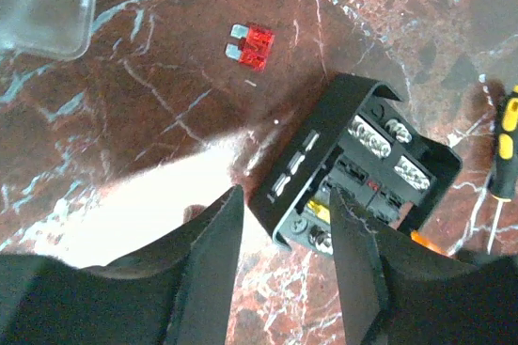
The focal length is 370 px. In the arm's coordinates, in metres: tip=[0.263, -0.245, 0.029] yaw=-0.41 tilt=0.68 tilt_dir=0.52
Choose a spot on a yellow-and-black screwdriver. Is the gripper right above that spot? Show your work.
Yellow-and-black screwdriver: at (510, 141)
Where the gripper would land: (243, 161)
Offset right in the picture ≈ 0.182 m
Offset up in the picture ≈ -0.012 m (measured parallel to the ground, though from here the point appears above the landing spot)
Picture right, in the arm's axes = (cos(yaw), sin(yaw)) = (cos(-0.41), sin(-0.41)) = (0.917, -0.399)
Picture up, in the arm's axes = (-sin(yaw), cos(yaw)) = (0.399, 0.917)
Move = offset right * picture right + offset up * picture up = 0.182 * (0.917, -0.399) + (-0.012) * (0.399, 0.917) = (0.162, -0.084) m
New position = tip + move = (0.263, -0.245) + (0.162, -0.084) = (0.425, -0.329) m
Distance to move = sqrt(0.162^2 + (-0.084)^2) = 0.182 m
Lined up (within 0.02 m)? 0.182 >= 0.02, so no
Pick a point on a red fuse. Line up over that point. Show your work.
Red fuse: at (254, 45)
Where the gripper would land: (243, 161)
Offset right in the picture ≈ 0.007 m
Offset up in the picture ≈ 0.055 m
Picture right, in the arm's axes = (cos(yaw), sin(yaw)) = (cos(-0.41), sin(-0.41)) = (0.917, -0.399)
Picture up, in the arm's axes = (-sin(yaw), cos(yaw)) = (0.399, 0.917)
Move = offset right * picture right + offset up * picture up = 0.007 * (0.917, -0.399) + 0.055 * (0.399, 0.917) = (0.028, 0.048) m
New position = tip + move = (0.263, -0.245) + (0.028, 0.048) = (0.291, -0.197) m
Distance to move = sqrt(0.028^2 + 0.048^2) = 0.056 m
Lined up before the move (within 0.02 m)? 0.056 >= 0.02, so no
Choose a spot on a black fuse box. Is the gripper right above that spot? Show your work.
Black fuse box: at (381, 160)
Where the gripper would land: (243, 161)
Offset right in the picture ≈ 0.064 m
Offset up in the picture ≈ -0.001 m
Picture right, in the arm's axes = (cos(yaw), sin(yaw)) = (cos(-0.41), sin(-0.41)) = (0.917, -0.399)
Picture up, in the arm's axes = (-sin(yaw), cos(yaw)) = (0.399, 0.917)
Move = offset right * picture right + offset up * picture up = 0.064 * (0.917, -0.399) + (-0.001) * (0.399, 0.917) = (0.058, -0.026) m
New position = tip + move = (0.263, -0.245) + (0.058, -0.026) = (0.321, -0.271) m
Distance to move = sqrt(0.058^2 + (-0.026)^2) = 0.064 m
Lined up (within 0.02 m)? 0.064 >= 0.02, so no
